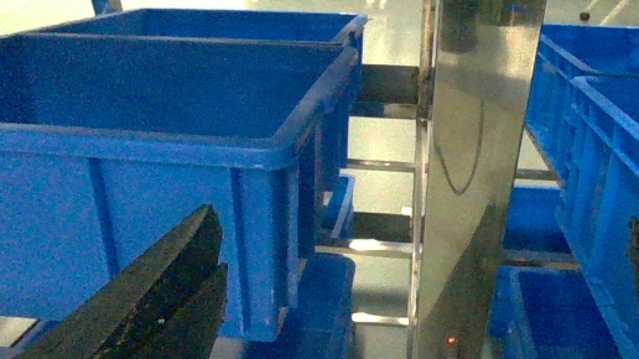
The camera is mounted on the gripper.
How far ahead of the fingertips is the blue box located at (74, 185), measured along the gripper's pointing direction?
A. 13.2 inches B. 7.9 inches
B.

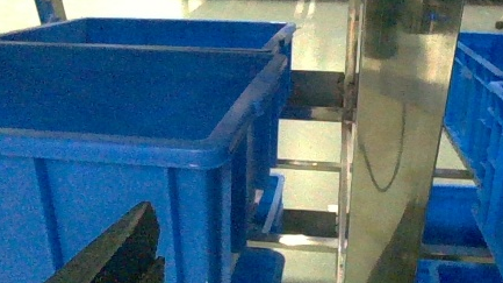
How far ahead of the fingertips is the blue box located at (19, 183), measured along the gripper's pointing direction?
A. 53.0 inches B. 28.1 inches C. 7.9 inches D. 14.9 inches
C.

